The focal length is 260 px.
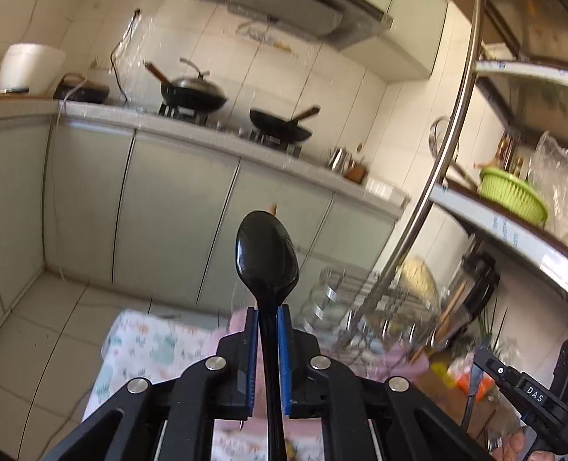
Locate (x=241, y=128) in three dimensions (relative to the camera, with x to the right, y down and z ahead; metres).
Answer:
(-0.230, -0.571, 1.331)

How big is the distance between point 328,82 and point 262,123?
2.055 feet

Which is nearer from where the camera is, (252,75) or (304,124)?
(252,75)

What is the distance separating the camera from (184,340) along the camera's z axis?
354mm

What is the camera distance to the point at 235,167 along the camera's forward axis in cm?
86.4

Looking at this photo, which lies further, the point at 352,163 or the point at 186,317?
the point at 352,163

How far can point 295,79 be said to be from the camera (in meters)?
1.288

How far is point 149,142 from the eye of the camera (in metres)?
0.746

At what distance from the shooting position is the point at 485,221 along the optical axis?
1.283 feet

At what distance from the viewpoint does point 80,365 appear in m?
0.554

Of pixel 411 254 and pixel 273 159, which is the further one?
pixel 411 254

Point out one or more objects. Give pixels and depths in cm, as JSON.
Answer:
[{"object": "worktop", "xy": [135, 344], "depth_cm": 29.9}, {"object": "black spoon", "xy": [267, 257], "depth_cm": 12.7}]

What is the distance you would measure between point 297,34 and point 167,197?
118.8 cm

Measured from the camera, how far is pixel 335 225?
1.062 meters

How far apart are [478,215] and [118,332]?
685 millimetres

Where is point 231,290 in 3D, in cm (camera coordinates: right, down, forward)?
(-22.6, 25.7, 106.5)

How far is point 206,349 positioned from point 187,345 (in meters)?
0.031

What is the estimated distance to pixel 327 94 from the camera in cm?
136.4
